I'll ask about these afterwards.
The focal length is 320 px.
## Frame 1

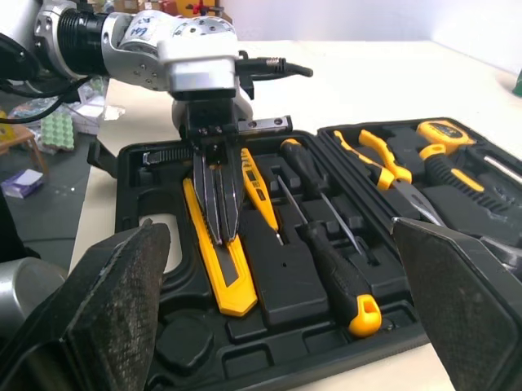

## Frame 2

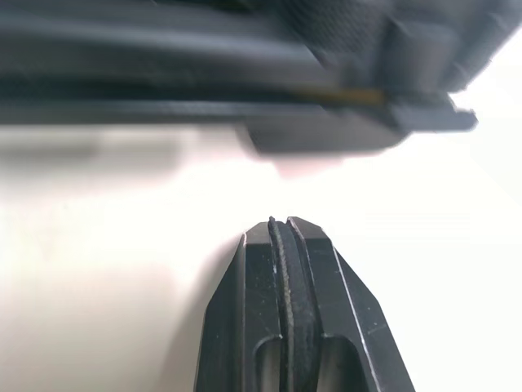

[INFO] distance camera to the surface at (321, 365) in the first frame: 16.5 centimeters
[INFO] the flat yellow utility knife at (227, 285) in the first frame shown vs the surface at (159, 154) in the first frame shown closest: the flat yellow utility knife at (227, 285) in the first frame shown
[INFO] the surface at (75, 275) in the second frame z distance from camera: 8.3 centimeters
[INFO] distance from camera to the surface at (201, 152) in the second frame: 10.7 centimeters
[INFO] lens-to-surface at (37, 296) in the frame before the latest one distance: 30.2 centimeters
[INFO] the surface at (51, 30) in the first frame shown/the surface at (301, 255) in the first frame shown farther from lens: the surface at (51, 30) in the first frame shown
